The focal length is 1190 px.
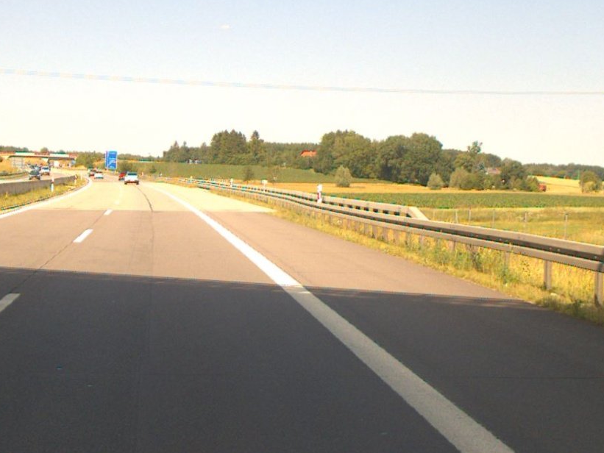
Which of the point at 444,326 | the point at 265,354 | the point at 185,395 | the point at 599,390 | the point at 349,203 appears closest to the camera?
the point at 185,395

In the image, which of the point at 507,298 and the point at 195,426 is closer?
the point at 195,426

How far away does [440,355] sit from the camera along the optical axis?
1054cm

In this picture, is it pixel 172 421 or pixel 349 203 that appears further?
pixel 349 203

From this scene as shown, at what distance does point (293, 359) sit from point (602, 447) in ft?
11.7

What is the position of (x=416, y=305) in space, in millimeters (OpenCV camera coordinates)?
(1370, 904, 14561)

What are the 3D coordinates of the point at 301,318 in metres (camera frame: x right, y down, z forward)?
(-0.01, 0.95, 13.01)

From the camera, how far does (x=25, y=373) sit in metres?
9.14

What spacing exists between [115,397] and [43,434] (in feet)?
3.89

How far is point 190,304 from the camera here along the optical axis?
46.5ft

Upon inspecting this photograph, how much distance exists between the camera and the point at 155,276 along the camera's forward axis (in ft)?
58.7

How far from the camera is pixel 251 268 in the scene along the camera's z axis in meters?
19.9

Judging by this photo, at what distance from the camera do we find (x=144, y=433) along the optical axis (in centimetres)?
712

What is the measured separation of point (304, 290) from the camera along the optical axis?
16.3 m

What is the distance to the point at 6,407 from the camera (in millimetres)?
7750

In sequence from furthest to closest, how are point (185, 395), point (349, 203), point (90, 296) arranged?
point (349, 203)
point (90, 296)
point (185, 395)

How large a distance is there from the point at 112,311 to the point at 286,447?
684 centimetres

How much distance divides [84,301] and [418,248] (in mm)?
10799

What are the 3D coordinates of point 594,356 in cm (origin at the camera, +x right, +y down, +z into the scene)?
(252, 107, 1063)

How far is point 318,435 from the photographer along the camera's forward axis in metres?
7.14

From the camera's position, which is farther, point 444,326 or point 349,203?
point 349,203

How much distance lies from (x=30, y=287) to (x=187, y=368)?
7.03 m

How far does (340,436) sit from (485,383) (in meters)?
2.34
